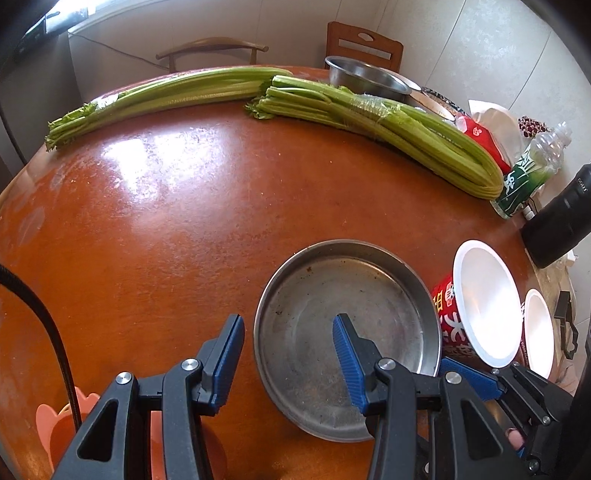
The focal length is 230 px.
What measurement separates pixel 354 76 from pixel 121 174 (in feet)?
1.182

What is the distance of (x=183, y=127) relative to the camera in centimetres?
24.5

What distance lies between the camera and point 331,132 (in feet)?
0.938

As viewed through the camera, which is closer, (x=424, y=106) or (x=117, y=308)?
(x=117, y=308)

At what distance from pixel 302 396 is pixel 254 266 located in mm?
97

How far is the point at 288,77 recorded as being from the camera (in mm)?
267

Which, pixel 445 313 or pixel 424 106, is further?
pixel 424 106

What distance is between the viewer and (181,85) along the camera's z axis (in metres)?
0.245

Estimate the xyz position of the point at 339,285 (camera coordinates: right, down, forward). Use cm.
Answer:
(3.3, 3.3, 16.9)

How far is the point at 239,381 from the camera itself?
0.407 feet

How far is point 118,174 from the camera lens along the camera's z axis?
19.2 cm

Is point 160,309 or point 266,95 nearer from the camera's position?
point 160,309

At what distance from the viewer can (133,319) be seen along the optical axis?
128 millimetres

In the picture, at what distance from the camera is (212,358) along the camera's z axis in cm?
7.8

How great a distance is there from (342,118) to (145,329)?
1.036 ft

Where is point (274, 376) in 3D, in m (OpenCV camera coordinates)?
(-0.013, 0.084, 0.127)

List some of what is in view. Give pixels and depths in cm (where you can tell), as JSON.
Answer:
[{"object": "round steel plate", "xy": [305, 329], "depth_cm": 14.8}, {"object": "table", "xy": [160, 222], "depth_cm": 17.2}, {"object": "white-lined red paper bowl", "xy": [486, 301], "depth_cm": 16.9}, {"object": "steel basin", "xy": [365, 76]}]

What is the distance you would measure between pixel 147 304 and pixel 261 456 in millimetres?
130
